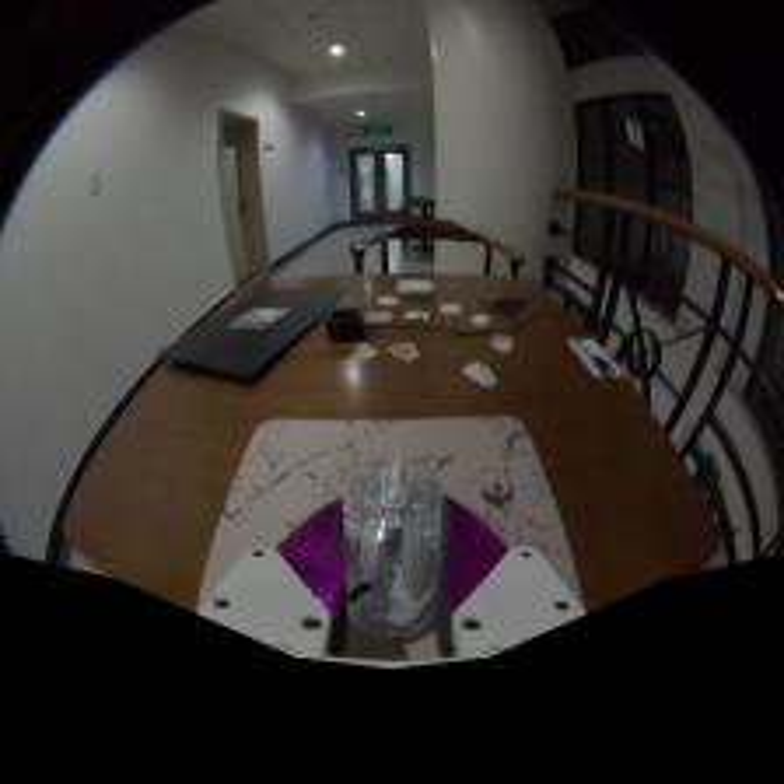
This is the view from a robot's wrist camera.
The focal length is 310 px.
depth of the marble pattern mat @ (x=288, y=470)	241 millimeters.
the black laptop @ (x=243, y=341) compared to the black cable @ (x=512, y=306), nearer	The black laptop.
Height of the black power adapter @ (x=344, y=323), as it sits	33 millimeters.
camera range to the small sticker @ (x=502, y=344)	408 millimeters.
